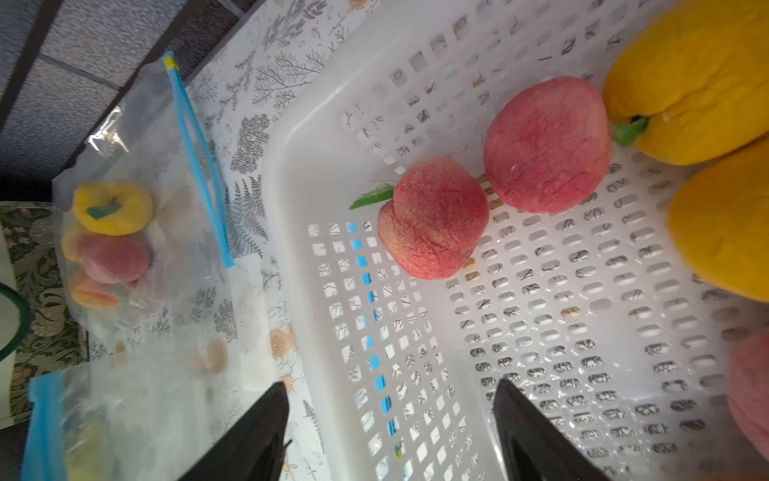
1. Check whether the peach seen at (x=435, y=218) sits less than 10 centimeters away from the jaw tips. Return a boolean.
true
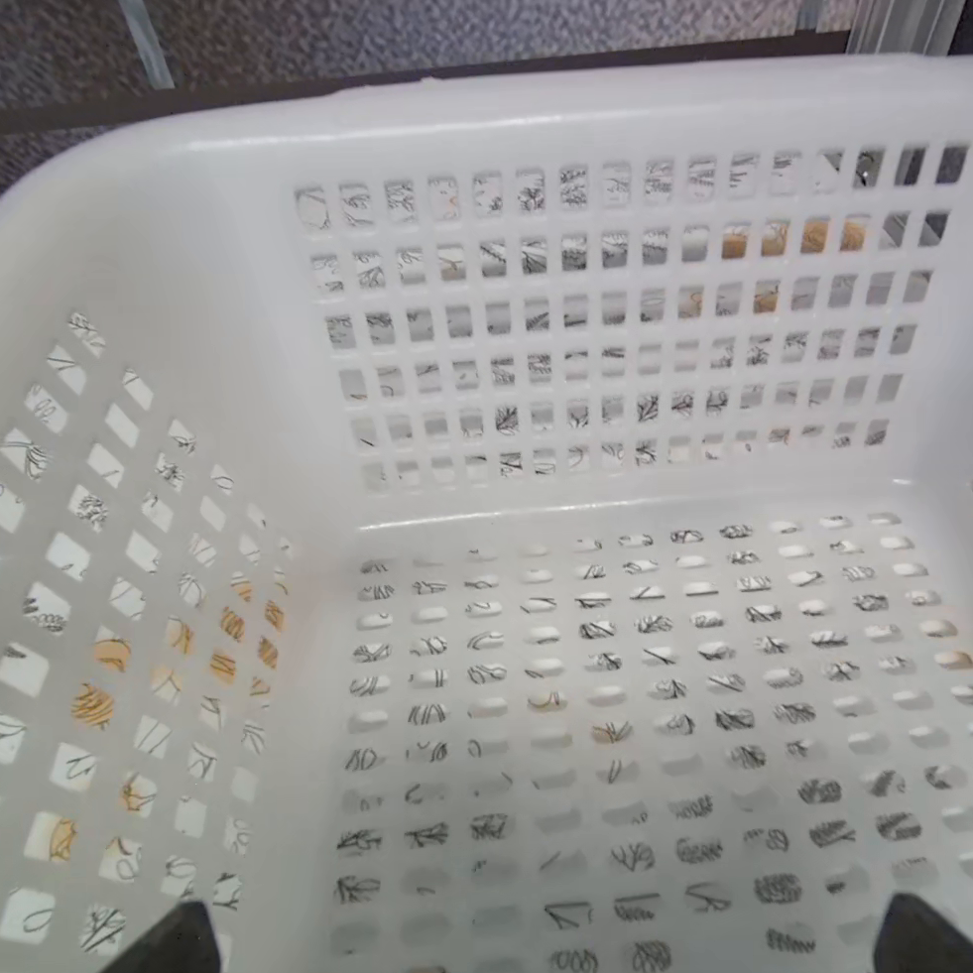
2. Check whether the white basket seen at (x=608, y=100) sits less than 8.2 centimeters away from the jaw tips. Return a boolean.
false
